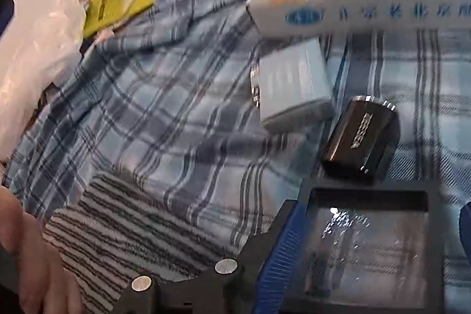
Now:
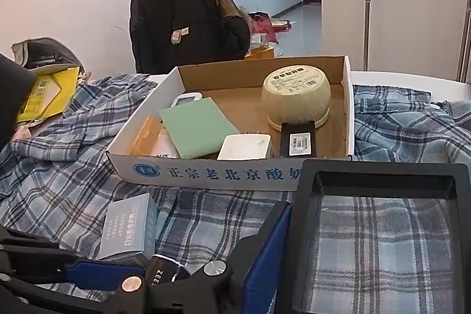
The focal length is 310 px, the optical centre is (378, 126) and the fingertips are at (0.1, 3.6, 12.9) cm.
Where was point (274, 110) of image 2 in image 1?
out of view
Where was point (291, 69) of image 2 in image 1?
out of view
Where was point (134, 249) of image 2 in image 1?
[318, 97]
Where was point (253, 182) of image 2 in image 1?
[441, 19]
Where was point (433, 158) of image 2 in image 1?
out of view
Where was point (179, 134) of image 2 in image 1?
out of view
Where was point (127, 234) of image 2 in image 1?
[301, 82]
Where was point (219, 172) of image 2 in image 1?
[404, 7]
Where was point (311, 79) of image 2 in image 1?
out of view
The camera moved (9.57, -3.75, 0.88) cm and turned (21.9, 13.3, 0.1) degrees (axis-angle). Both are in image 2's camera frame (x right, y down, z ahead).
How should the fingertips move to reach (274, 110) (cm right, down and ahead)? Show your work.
In image 1: out of view, so can't triangulate
Depth by eye ≈ 29.3 cm
Right of the camera ≈ -10.3 cm
Down from the camera ≈ -1.6 cm
Offset = (right, down, depth) - fingertips = (-10.3, -1.6, 29.3) - (0.1, 3.6, 12.9) = (-10.4, -5.2, 16.4) cm
Between the fingers? no
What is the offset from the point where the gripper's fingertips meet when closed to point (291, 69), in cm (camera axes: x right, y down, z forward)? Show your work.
In image 1: out of view, so can't triangulate
Depth by eye ≈ 32.7 cm
Right of the camera ≈ -9.5 cm
Down from the camera ≈ -6.3 cm
Offset = (right, down, depth) - fingertips = (-9.5, -6.3, 32.7) - (0.1, 3.6, 12.9) = (-9.6, -9.9, 19.8) cm
Between the fingers? no
